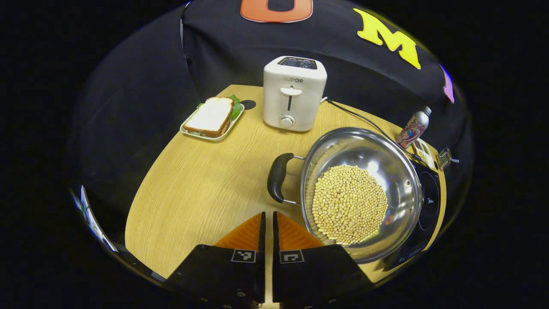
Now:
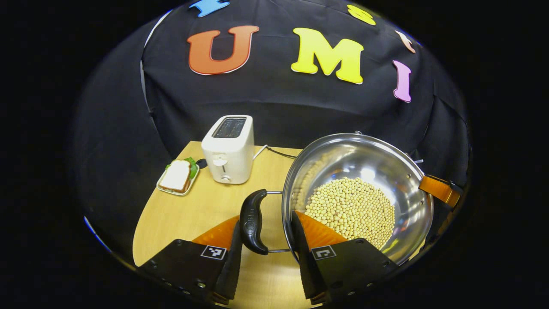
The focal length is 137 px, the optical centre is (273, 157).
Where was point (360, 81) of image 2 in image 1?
[419, 67]
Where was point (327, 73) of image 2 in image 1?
[391, 49]
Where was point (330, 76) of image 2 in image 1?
[393, 52]
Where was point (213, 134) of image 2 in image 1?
[279, 63]
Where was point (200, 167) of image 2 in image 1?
[246, 108]
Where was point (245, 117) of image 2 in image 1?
[312, 60]
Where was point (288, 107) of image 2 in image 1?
[352, 66]
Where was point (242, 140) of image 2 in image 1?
[321, 74]
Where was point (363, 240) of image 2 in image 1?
on the gripper
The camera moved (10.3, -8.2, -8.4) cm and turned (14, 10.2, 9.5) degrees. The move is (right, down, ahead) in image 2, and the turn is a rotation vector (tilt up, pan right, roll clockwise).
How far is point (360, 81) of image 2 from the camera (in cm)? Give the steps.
Same point in image 1: (419, 67)
Lens distortion: too large to triangulate
Estimated depth ≈ 44.6 cm
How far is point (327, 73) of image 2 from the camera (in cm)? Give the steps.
Same point in image 1: (391, 49)
Lens distortion: too large to triangulate
Estimated depth ≈ 44.9 cm
